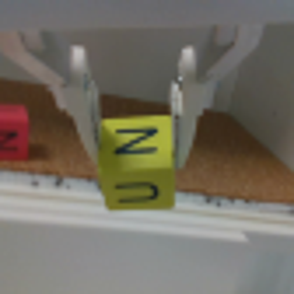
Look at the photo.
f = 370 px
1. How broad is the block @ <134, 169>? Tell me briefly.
About 3.4 cm across.
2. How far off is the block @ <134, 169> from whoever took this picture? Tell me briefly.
Roughly 16.7 cm from the viewpoint.
